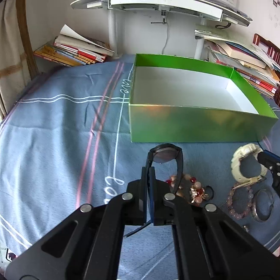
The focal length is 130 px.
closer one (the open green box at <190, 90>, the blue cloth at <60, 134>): The blue cloth
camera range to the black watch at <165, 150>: 137 mm
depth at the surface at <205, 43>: 357 mm
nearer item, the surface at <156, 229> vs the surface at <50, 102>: The surface at <156, 229>
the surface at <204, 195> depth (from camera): 143 mm
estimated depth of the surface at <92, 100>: 269 mm
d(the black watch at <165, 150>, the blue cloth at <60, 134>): 185 mm
